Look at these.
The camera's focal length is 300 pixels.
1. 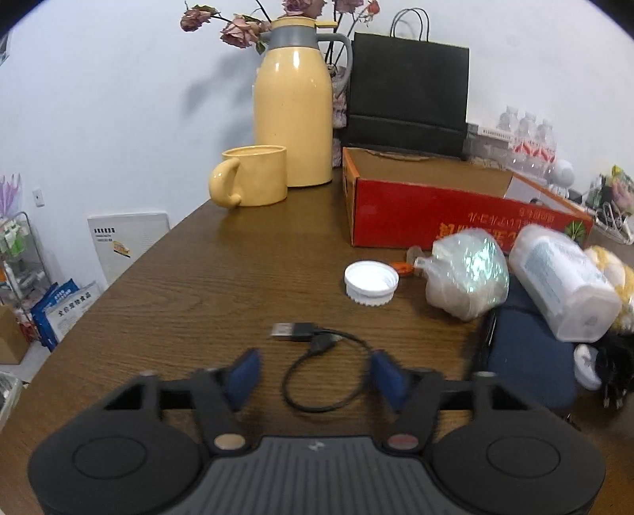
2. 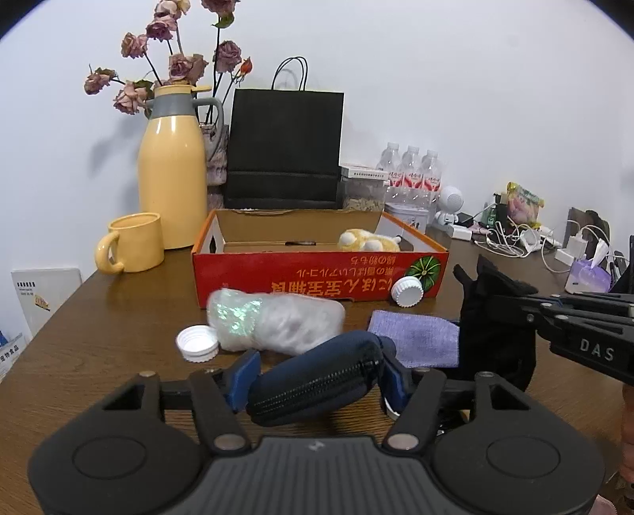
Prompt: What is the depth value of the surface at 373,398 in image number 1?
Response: 0.15 m

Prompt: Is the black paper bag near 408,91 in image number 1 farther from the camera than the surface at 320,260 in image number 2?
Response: yes

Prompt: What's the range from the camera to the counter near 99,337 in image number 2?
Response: 0.26 m

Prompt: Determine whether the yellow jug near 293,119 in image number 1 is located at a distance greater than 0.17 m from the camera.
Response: yes

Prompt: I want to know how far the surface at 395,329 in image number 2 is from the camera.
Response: 0.31 m

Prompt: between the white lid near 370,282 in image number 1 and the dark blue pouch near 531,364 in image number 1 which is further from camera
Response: the white lid

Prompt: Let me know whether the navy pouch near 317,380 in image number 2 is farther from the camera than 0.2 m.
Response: no

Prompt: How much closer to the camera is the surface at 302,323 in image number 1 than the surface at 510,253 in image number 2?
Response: 0.47 m

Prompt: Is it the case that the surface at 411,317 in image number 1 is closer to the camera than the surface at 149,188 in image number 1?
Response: yes

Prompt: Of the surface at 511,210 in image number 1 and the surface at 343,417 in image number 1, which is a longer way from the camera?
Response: the surface at 511,210 in image number 1

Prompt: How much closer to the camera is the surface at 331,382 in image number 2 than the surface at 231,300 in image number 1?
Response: 0.10 m

